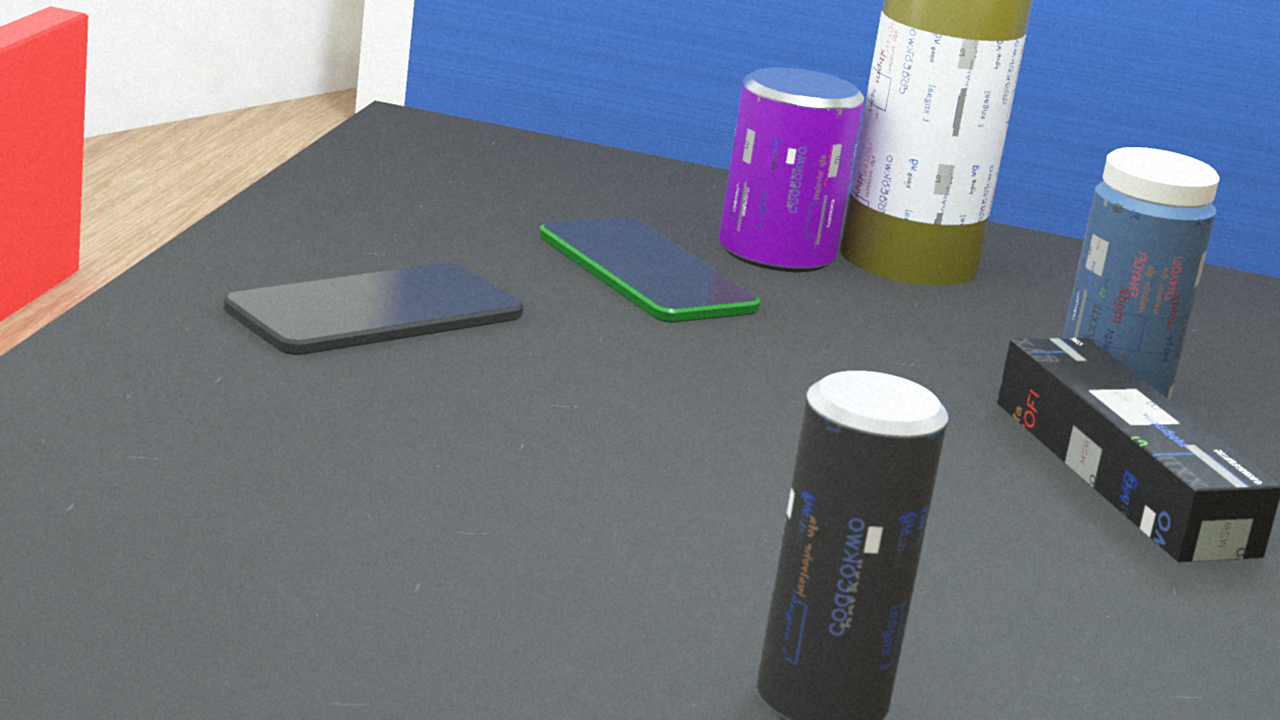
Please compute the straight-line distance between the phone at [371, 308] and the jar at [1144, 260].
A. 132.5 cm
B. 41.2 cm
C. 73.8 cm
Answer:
B
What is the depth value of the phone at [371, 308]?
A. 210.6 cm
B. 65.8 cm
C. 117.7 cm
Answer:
C
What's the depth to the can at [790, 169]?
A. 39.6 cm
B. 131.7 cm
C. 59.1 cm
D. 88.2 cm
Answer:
B
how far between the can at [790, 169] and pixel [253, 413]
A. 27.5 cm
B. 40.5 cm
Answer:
B
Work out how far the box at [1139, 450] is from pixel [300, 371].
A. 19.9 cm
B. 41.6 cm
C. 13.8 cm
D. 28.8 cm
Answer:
B
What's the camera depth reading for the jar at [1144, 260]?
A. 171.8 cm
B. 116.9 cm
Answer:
B
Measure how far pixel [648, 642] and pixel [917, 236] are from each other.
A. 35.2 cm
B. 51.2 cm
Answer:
B
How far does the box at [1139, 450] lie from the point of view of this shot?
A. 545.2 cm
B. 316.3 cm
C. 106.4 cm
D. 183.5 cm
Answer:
C
